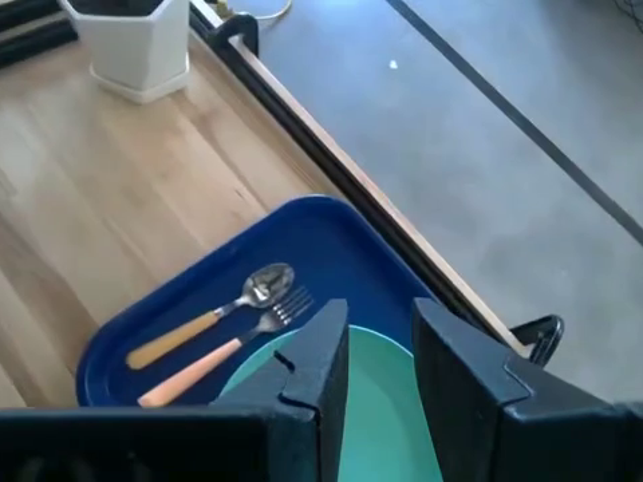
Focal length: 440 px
- Taking the point at (219, 44) as the reference, how far behind it is the point at (596, 327) in depth, in m? Digits only.
= 0.90
- what depth is the point at (628, 224) at
I need it in m. Digits only.
= 1.73
- What is the depth separation between the point at (394, 229) and the point at (519, 252), the farther of the two, in m? Digits only.
= 1.04
- Tell me how far it is between the point at (596, 327) and the point at (628, 224). I need it in m. Digits only.
= 0.52
- The point at (634, 272) is how far from the camera, in m? Digits only.
= 1.64
- Find the depth of the point at (456, 200). I need it in m. Digits only.
= 1.64
